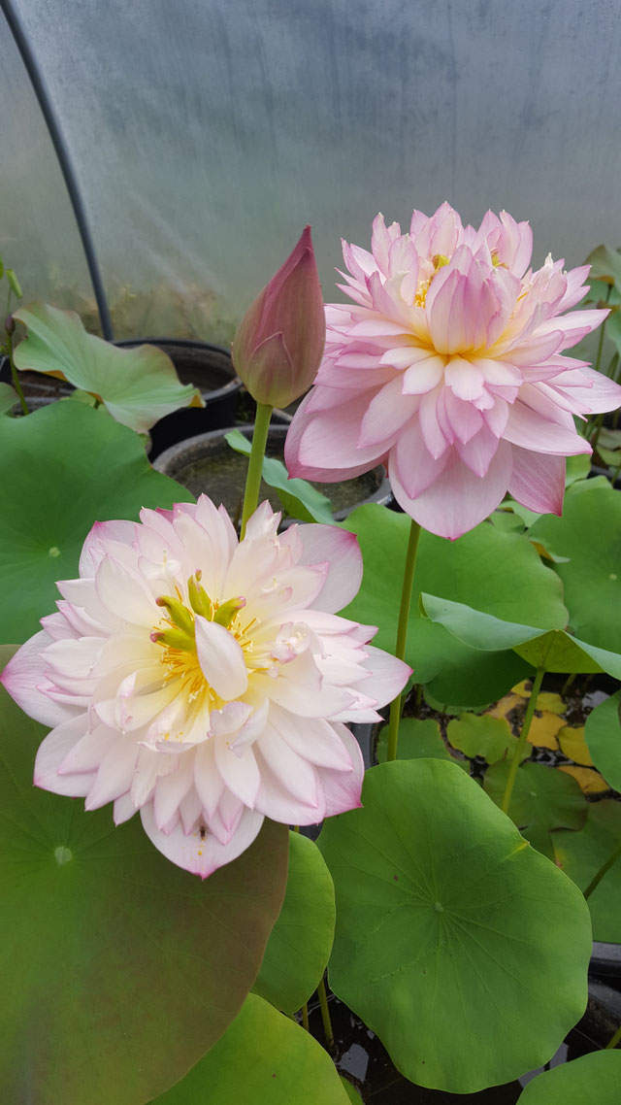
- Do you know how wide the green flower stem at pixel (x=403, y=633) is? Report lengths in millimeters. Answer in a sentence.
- To fit around the green flower stem at pixel (x=403, y=633), the fingers should spread 7 millimeters.
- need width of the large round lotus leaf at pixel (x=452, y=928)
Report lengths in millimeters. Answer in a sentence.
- The true width of the large round lotus leaf at pixel (x=452, y=928) is 231 millimeters.
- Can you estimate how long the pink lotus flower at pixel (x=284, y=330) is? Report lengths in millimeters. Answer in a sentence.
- A ruler laid along the pink lotus flower at pixel (x=284, y=330) would read about 102 millimeters.
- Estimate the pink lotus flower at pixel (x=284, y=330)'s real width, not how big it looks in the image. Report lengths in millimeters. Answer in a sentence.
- Edge to edge, the pink lotus flower at pixel (x=284, y=330) spans 48 millimeters.
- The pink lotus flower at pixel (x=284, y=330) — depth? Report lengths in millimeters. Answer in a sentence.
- Relative to the camera, the pink lotus flower at pixel (x=284, y=330) sits at a depth of 507 millimeters.
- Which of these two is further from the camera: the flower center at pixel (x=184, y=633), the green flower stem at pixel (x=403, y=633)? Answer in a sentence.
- Of the flower center at pixel (x=184, y=633) and the green flower stem at pixel (x=403, y=633), the more remote from the camera is the green flower stem.
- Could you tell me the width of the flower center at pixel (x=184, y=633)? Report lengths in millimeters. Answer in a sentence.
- To grasp the flower center at pixel (x=184, y=633), the gripper must open about 63 millimeters.
